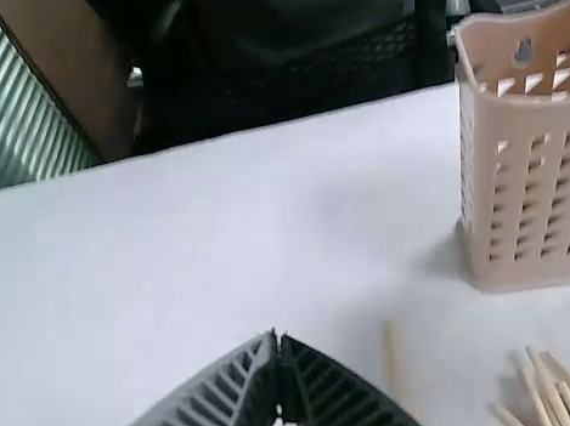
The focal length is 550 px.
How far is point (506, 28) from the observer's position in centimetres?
28.2

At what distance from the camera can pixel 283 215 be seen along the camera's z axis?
0.422 metres

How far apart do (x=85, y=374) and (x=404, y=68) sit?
56.2 cm

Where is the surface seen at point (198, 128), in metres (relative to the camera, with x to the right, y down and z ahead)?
(-0.126, -0.124, 0.819)

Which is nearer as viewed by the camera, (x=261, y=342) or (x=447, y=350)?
(x=261, y=342)

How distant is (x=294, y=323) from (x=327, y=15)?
456 millimetres

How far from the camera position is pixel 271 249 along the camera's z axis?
1.319 feet

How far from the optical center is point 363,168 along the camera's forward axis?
0.435 m

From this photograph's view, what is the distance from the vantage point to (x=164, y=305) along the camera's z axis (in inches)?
15.35

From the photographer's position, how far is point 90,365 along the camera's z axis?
0.369 m

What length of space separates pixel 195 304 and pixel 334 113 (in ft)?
0.683

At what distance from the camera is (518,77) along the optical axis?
30.2cm

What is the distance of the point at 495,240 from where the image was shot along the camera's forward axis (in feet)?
1.019

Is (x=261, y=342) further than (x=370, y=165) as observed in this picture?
No

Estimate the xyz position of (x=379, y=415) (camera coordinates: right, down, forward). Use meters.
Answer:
(0.018, 0.038, 0.102)

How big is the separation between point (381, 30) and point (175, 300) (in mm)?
471

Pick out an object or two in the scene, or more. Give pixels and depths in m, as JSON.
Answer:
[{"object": "basket", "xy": [564, 194], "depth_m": 0.281}]

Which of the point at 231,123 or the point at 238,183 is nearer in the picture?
the point at 238,183
